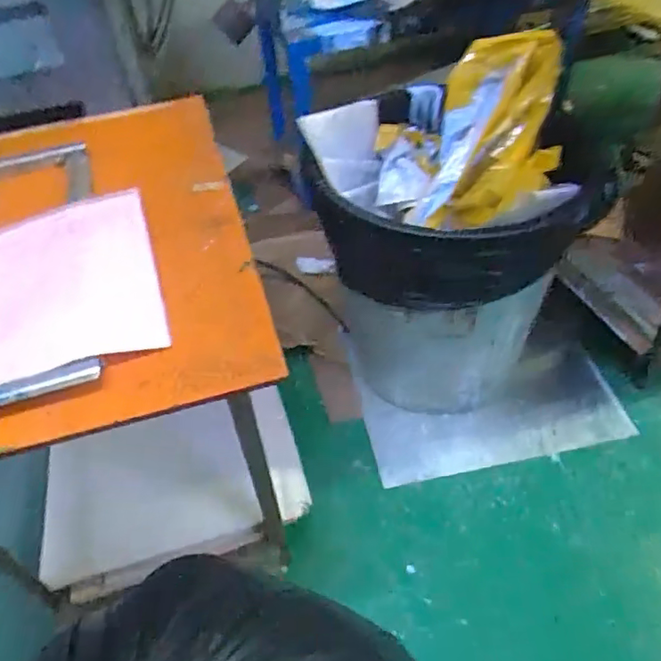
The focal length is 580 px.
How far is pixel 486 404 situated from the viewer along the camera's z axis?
52.30 inches

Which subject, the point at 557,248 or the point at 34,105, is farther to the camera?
the point at 34,105

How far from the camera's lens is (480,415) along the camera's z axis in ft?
4.32

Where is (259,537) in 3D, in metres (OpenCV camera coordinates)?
(-0.122, 0.356, 0.992)

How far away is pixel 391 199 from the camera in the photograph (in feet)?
3.48

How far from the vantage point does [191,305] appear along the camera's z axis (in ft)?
2.36

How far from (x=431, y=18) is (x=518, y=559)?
120.4cm

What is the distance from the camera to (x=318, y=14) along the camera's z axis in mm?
1413

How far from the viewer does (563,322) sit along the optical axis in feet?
4.50

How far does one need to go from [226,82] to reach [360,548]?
189.3 cm

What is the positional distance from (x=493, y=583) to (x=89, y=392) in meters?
0.82

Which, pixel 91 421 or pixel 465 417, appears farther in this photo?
pixel 465 417

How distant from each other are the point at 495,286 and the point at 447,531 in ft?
1.62

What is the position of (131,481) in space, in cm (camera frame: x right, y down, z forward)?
(-34.2, 25.9, 99.1)

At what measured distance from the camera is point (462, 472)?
3.954 feet

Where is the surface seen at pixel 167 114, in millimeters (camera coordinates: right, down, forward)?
(-318, -420, 1121)

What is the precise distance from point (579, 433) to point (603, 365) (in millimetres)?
177

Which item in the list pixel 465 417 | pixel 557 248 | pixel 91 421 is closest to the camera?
pixel 91 421

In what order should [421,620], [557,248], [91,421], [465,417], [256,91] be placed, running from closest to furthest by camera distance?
1. [91,421]
2. [557,248]
3. [421,620]
4. [465,417]
5. [256,91]

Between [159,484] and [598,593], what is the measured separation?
32.34 inches

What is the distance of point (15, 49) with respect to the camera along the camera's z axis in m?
0.99

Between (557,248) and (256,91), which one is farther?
(256,91)

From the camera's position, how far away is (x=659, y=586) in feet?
3.48
